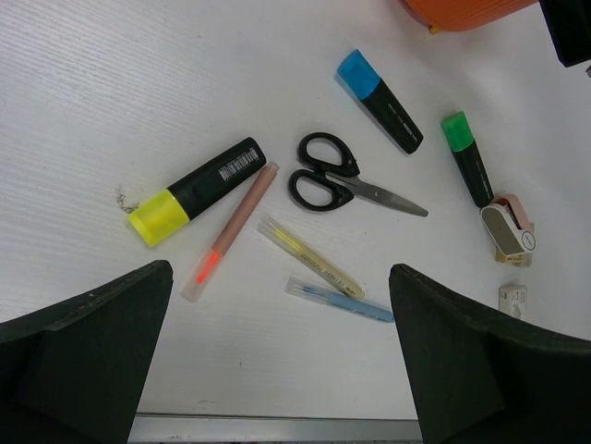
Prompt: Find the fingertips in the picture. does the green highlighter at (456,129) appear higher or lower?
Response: The green highlighter at (456,129) is higher in the picture.

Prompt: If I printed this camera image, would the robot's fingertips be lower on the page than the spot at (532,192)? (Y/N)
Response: Y.

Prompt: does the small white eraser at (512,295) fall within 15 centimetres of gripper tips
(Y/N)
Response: N.

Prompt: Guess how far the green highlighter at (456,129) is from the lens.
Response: The image puts the green highlighter at (456,129) at a depth of 35.1 centimetres.

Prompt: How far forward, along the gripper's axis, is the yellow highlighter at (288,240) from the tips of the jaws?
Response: Looking down the gripper's axis, the fingertips are behind the yellow highlighter at (288,240) by 9.4 centimetres.

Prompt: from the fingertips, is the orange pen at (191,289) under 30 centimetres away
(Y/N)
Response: Y.

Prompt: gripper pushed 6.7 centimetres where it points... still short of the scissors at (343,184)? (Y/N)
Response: Y.

